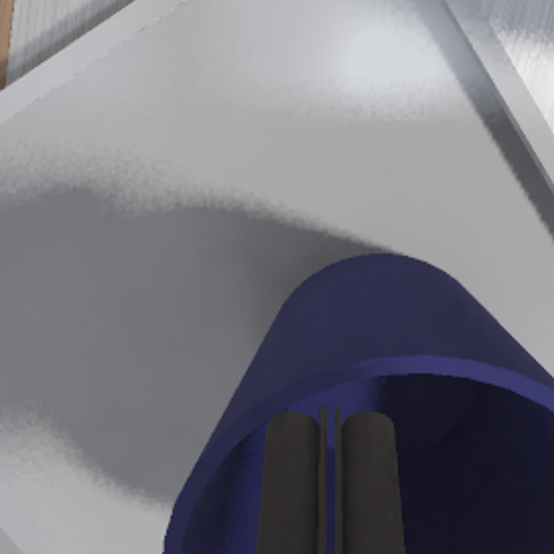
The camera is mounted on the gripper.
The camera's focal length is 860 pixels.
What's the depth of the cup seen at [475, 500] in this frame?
20.0 cm
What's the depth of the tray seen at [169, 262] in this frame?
21.2 cm
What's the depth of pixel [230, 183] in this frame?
20.4 cm
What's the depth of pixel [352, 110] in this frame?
19.6 cm
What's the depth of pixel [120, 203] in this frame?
20.7 cm
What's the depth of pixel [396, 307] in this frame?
15.9 cm
